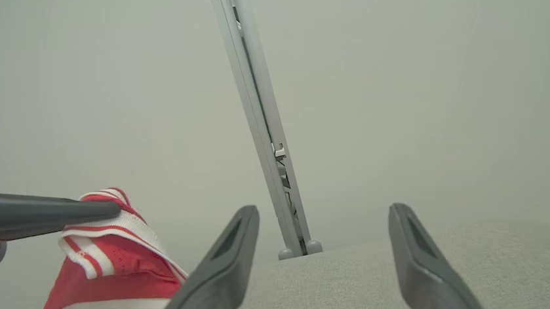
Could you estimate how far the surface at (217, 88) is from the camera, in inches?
28.8
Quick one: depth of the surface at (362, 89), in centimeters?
70.0
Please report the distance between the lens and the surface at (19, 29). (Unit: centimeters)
75.0
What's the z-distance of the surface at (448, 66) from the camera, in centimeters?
66.4
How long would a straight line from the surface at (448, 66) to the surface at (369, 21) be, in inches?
7.6
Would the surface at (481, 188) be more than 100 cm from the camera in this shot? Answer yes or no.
No
